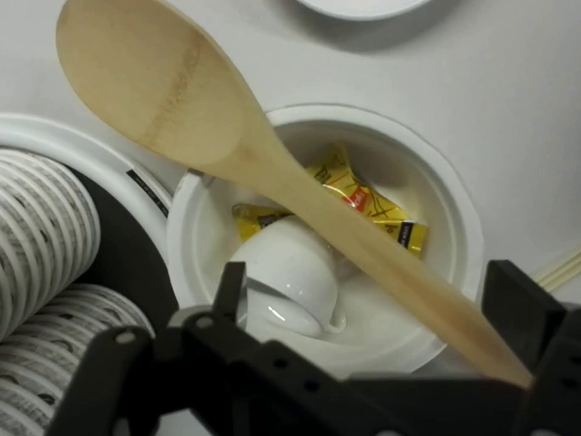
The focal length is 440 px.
[INFO] depth at pixel (500,409) (cm): 8.7
[INFO] Euclidean pixel (504,31)–pixel (394,346) (cm): 16.6
[INFO] pixel (394,346) observed depth (cm): 23.2
[INFO] distance camera to pixel (481,172) (cm): 24.2
